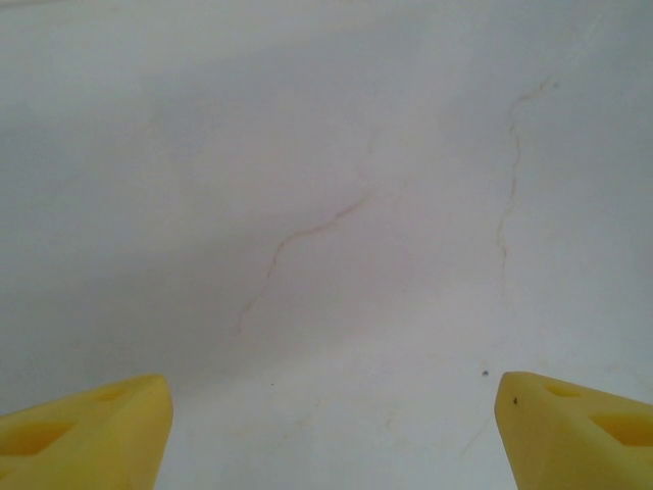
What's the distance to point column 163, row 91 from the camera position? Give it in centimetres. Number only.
32.1
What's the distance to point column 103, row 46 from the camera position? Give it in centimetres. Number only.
33.6
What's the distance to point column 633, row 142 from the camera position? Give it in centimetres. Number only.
34.5
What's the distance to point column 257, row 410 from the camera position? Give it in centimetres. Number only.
22.7
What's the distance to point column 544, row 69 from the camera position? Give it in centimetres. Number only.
37.5
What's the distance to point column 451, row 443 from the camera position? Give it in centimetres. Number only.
22.9
